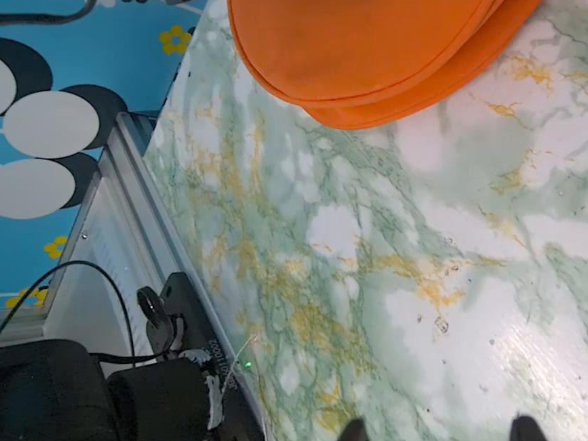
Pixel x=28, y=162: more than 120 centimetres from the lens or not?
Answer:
no
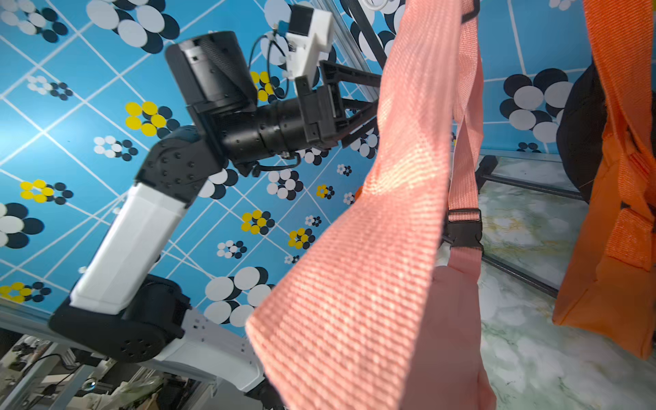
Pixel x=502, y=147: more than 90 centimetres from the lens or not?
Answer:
no
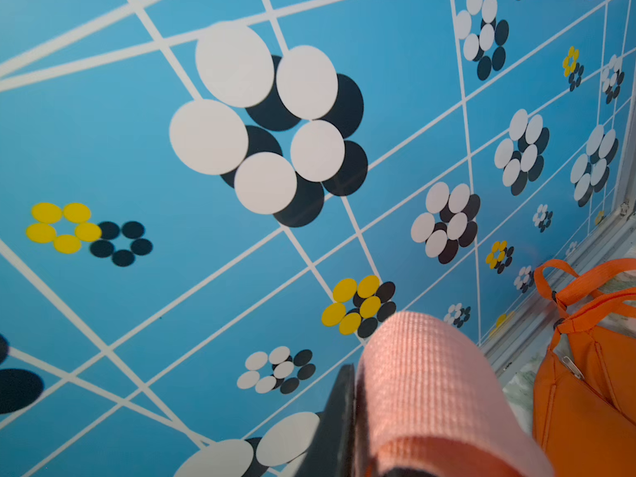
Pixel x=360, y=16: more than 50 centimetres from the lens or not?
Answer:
no
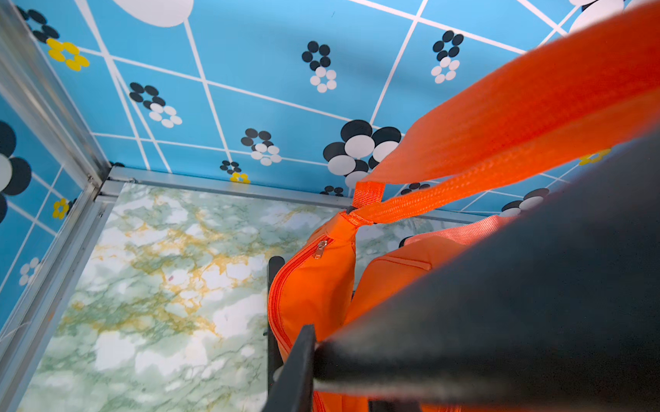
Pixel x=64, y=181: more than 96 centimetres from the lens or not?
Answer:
no
